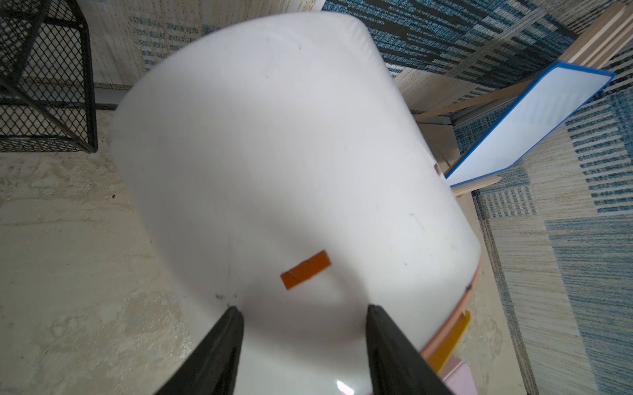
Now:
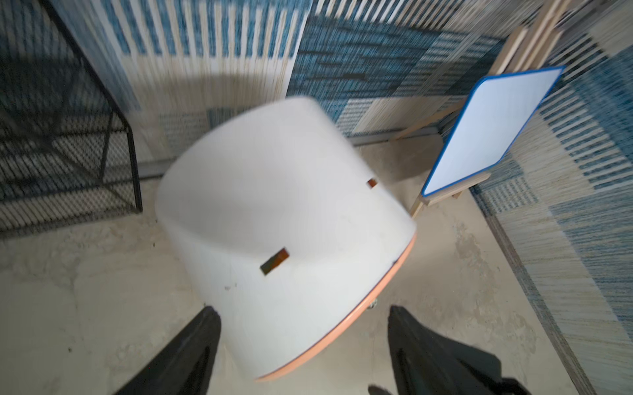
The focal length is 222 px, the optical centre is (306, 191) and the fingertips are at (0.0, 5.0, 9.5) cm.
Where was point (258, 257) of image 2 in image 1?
[279, 259]
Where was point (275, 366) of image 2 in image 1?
out of view
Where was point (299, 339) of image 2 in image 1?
[325, 386]
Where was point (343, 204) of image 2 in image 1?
[406, 193]
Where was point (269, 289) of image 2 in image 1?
[292, 311]
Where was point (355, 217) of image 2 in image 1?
[420, 215]
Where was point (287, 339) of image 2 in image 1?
[307, 384]
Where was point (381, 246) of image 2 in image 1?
[453, 263]
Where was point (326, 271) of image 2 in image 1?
[385, 295]
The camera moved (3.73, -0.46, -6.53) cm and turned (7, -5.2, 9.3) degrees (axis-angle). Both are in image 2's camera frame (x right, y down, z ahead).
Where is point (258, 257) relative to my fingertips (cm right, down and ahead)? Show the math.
In image 1: (279, 259)
Lens distortion: small
Corrected for the turn = (279, 259) rotated by (-7, 5.2, -9.3) degrees = (312, 292)
Disparity in x = 312 - 258 = 54 px
Pixels from centre = 312 - 306 = 6 px
Depth = (focal length * move right - pixels from centre * move ahead) / disparity = (222 * 3.73 - 6 * (-6.53)) / 54 = (828.06 - (-39.18)) / 54 = 867.24 / 54 = 16.1 cm
Right of the camera ~ -3.5 cm
Down from the camera ~ 4.5 cm
From the fingertips = (right, down, depth) - fingertips = (-3.5, 4.5, 16.1) - (0.0, 5.0, 9.5) = (-3.5, -0.5, 6.6) cm
Would closing now pinch that exact spot? no
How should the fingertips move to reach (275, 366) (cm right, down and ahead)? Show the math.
In image 1: out of view, so can't triangulate
Depth ~ 15.4 cm
Right of the camera ~ -2.2 cm
Down from the camera ~ 11.5 cm
From the fingertips = (right, down, depth) - fingertips = (-2.2, 11.5, 15.4) - (0.0, 5.0, 9.5) = (-2.2, 6.5, 5.9) cm
Would closing now pinch that exact spot? no
